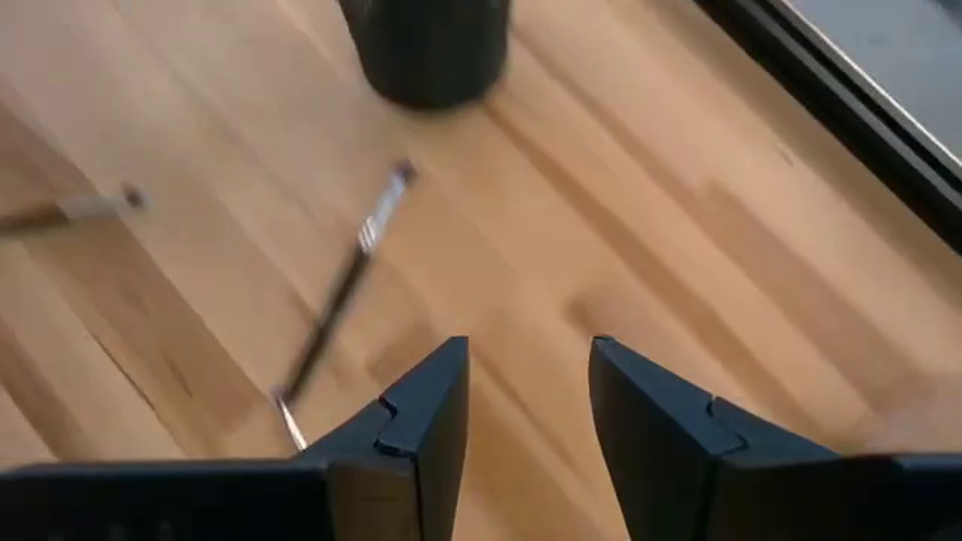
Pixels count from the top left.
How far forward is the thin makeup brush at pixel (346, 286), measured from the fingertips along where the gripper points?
0.130 metres
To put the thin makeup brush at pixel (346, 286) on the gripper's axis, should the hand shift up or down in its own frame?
down
